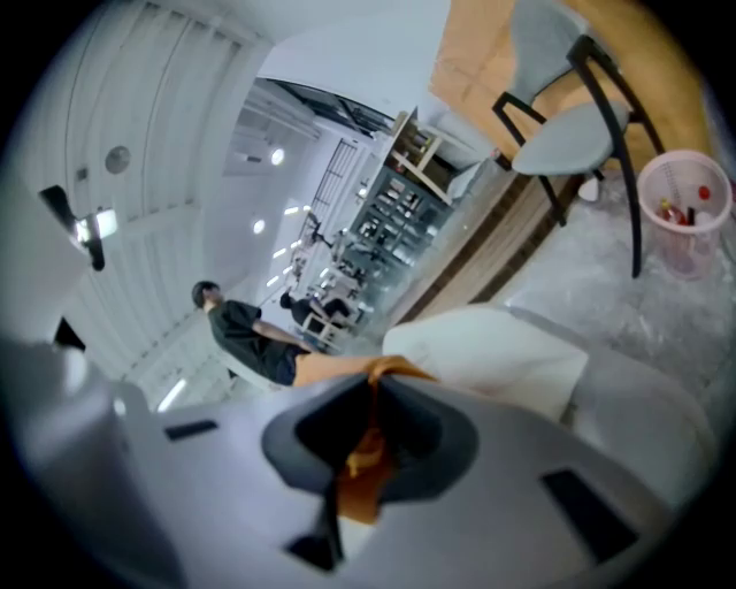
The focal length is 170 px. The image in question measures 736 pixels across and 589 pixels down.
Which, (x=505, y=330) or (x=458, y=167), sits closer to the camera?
(x=505, y=330)

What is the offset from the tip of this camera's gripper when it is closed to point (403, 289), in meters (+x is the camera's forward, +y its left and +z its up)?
(1.580, -0.305, 0.052)

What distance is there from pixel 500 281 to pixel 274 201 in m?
8.44

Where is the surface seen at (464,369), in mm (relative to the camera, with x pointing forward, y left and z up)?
(213, -127, -113)

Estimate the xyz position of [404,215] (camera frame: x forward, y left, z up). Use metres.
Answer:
(1.737, -0.332, 0.778)

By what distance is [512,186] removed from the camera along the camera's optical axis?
81.6cm

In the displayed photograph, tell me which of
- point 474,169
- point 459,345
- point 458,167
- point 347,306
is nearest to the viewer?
point 459,345

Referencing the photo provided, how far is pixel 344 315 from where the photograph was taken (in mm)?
2737

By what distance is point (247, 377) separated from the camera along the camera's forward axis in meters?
3.21

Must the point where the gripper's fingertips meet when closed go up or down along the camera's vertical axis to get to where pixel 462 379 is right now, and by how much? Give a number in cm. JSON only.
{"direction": "down", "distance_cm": 7.6}

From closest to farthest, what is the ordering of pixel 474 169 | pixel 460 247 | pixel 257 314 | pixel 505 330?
pixel 505 330
pixel 257 314
pixel 460 247
pixel 474 169

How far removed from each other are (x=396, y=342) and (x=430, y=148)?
1.60 metres

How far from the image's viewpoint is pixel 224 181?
4.16 m

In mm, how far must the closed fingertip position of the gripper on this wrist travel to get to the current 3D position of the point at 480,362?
168

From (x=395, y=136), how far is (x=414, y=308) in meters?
1.44

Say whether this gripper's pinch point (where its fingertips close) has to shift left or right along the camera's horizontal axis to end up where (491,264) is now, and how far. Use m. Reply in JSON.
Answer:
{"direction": "right", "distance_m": 0.680}

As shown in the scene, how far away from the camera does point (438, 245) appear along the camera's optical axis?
1389mm

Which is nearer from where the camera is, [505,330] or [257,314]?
[505,330]

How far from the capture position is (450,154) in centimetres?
156.8

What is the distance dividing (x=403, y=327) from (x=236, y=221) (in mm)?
8023

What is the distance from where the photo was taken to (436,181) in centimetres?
206.6

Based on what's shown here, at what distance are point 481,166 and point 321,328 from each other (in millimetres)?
2697

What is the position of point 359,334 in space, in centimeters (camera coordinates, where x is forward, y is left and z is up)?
(211.1, 16.7, -56.0)

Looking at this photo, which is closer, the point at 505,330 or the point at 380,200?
the point at 505,330

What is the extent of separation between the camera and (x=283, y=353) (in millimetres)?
927

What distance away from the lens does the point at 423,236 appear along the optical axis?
1.72 m

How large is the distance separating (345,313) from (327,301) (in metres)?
0.35
